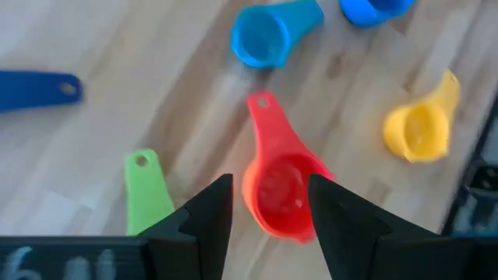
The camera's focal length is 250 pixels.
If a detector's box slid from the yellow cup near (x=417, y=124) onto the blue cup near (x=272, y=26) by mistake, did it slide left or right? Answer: left
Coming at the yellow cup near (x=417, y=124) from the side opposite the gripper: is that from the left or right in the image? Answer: right
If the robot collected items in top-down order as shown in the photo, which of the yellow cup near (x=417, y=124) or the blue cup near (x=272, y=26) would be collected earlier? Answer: the blue cup
